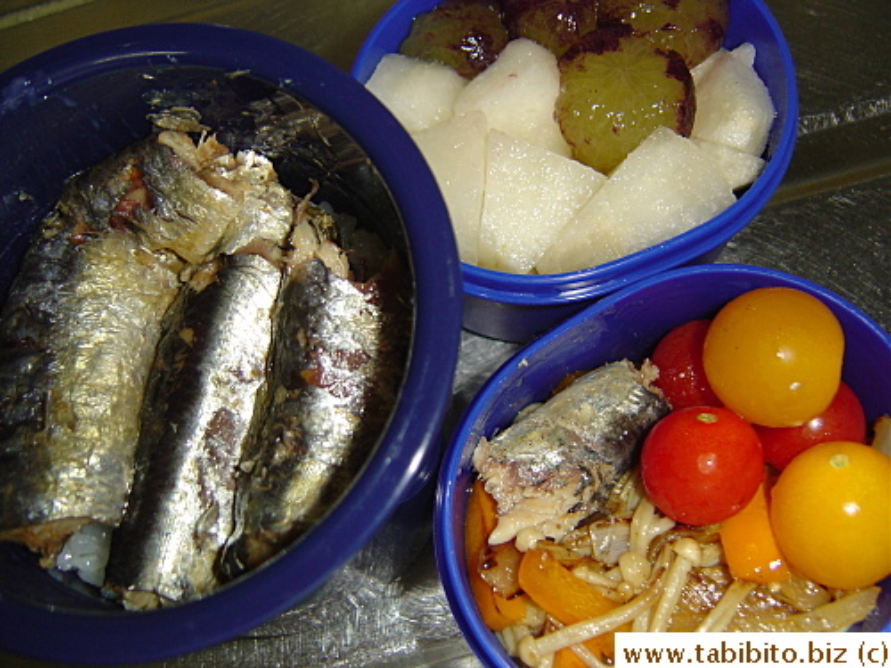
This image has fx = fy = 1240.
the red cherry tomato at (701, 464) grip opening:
2.2 cm.
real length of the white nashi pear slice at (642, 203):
4.0 cm.
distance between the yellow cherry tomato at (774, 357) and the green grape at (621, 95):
6.2 cm.
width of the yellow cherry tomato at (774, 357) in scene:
2.6 cm.
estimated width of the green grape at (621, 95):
2.8 cm.
